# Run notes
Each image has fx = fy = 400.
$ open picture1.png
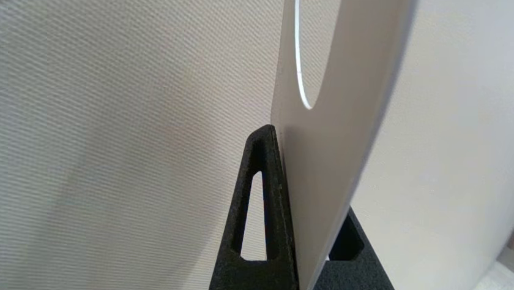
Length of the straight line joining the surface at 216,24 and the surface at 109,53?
5.2 cm
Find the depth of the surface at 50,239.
18.5 cm
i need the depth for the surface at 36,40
14.3 cm
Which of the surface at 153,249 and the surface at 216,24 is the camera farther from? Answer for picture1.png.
the surface at 153,249
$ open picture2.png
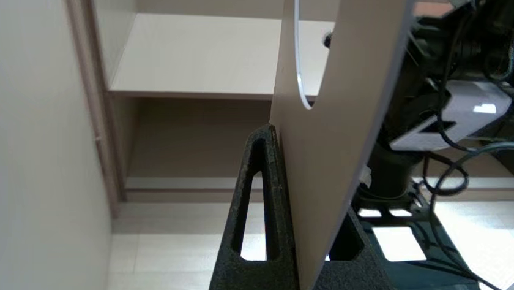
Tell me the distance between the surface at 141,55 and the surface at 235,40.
31.8 cm
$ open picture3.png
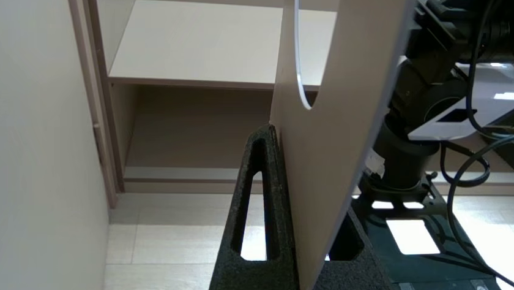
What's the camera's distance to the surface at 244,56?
116.2 cm
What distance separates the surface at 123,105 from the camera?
116.1 cm
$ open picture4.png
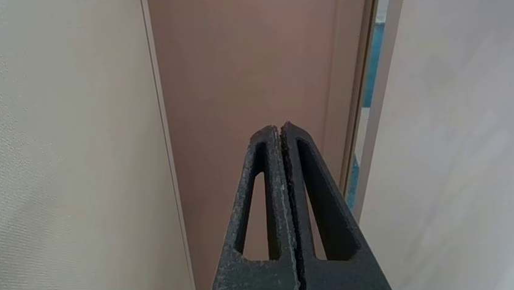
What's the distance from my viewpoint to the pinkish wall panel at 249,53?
60.2 cm
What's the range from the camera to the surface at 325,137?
68.4 cm
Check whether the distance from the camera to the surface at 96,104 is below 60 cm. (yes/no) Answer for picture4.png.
yes
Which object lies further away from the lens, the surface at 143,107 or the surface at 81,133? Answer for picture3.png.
the surface at 143,107
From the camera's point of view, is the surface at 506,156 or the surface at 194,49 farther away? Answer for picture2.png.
the surface at 506,156
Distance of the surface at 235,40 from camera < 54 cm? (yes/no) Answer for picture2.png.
no
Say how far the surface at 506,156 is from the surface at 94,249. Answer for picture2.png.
141.6 cm
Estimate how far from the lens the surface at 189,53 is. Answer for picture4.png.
60.6 cm
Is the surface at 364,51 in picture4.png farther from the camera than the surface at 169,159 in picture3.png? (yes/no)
no
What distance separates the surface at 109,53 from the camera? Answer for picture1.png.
16.2 cm
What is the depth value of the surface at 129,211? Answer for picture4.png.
43.5 cm
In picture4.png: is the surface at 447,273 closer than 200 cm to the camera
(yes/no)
yes
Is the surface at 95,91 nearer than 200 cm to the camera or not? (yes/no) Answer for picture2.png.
yes
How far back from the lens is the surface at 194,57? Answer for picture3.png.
111.2 cm
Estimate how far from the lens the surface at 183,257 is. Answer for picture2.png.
116.7 cm
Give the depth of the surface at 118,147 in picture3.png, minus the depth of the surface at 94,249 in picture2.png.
16.7 cm
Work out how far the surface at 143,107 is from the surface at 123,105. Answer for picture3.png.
35.1 cm
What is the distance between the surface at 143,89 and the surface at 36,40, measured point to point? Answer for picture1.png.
4.9 cm
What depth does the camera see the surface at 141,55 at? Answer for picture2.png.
116.2 cm
